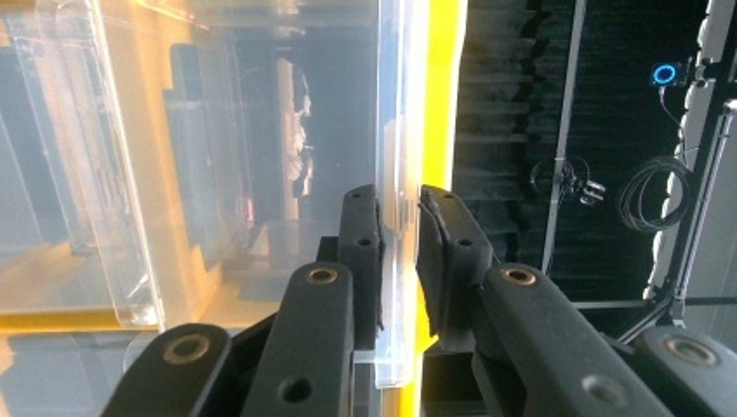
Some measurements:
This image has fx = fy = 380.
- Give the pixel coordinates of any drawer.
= 395,200
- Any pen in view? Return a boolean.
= False
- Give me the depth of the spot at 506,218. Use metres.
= 2.12
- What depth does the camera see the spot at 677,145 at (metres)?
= 1.96
